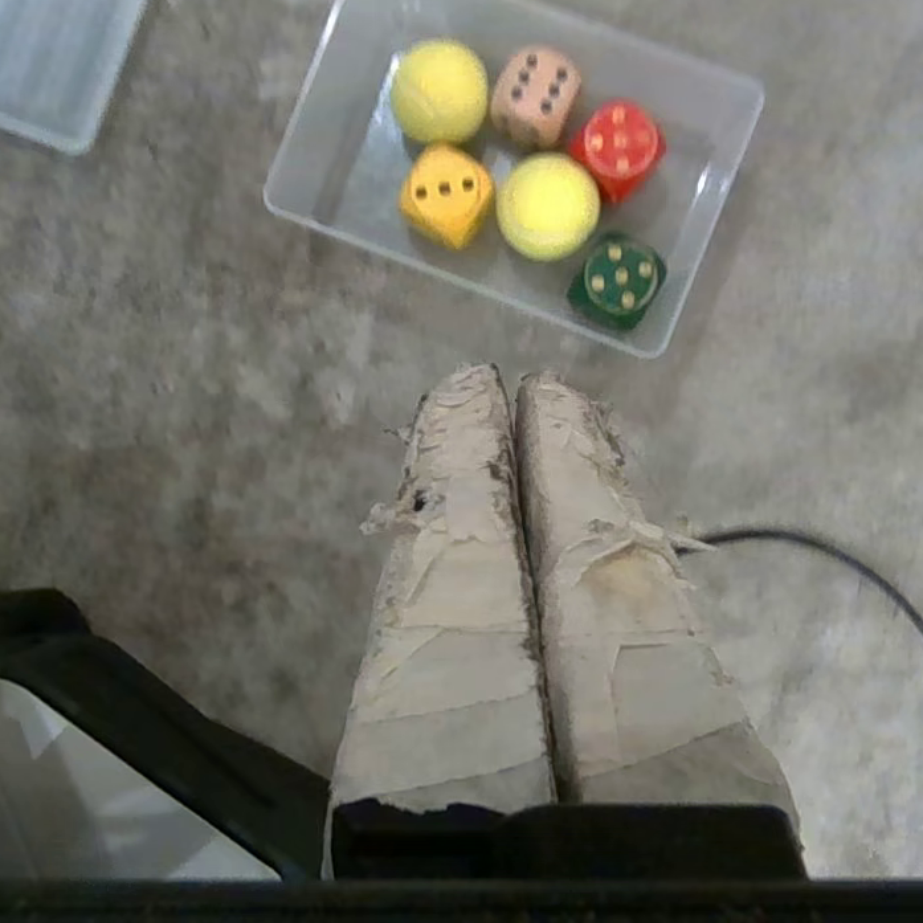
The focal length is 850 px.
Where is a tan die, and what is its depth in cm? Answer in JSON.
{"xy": [535, 90], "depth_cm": 53.1}
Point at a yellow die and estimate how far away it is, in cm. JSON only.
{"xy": [441, 199], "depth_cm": 53.3}
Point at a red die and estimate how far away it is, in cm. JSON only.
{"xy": [619, 146], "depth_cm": 52.7}
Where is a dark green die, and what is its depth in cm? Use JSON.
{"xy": [612, 291], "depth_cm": 52.8}
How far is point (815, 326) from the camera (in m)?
0.571
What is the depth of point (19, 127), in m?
0.603
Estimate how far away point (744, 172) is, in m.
0.571
